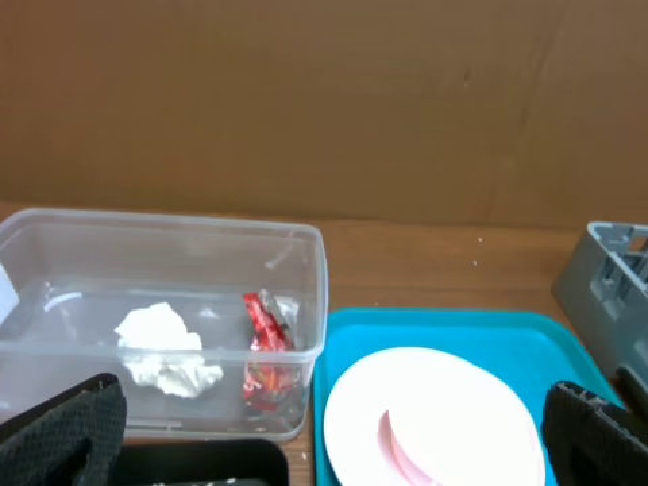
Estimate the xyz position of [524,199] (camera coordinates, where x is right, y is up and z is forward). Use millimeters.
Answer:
(319, 70, 686)

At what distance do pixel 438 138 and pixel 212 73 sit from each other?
322 millimetres

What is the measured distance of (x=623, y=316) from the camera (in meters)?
0.458

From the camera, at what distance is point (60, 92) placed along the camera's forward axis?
585 millimetres

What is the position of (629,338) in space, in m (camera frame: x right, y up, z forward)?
(0.319, -0.099, 0.444)

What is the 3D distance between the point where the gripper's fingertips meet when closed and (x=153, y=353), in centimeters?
26.6

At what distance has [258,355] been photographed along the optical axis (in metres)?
0.325

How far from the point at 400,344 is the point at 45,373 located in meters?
0.330

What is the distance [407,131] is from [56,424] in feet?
1.971

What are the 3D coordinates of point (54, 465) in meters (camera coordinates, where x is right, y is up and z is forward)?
(-0.046, -0.038, 0.075)

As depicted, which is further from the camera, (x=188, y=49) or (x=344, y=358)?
(x=188, y=49)

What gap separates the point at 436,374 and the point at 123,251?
35.0 centimetres

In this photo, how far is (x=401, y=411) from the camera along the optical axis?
375 millimetres

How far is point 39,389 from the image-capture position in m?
0.351

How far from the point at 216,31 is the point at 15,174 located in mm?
375

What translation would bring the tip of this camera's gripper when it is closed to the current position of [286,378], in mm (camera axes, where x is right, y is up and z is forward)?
(-31, -73, 250)

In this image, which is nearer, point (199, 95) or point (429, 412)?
point (429, 412)

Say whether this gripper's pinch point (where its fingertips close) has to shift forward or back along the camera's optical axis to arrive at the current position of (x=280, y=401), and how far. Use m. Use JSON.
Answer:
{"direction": "forward", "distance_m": 0.269}

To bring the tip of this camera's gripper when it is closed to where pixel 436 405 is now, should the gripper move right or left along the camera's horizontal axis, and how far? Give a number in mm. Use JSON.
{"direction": "right", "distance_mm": 99}

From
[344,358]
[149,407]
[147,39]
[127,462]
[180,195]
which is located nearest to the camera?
[127,462]

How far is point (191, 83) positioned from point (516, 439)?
1.798 feet

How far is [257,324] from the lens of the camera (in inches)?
17.61

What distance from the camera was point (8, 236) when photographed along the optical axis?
42.9 cm

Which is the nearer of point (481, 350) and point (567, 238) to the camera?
point (481, 350)

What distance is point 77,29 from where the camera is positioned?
21.38 inches

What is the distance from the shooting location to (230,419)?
36.6 centimetres

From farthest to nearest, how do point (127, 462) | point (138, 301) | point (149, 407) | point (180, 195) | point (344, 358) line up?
point (180, 195), point (138, 301), point (344, 358), point (149, 407), point (127, 462)
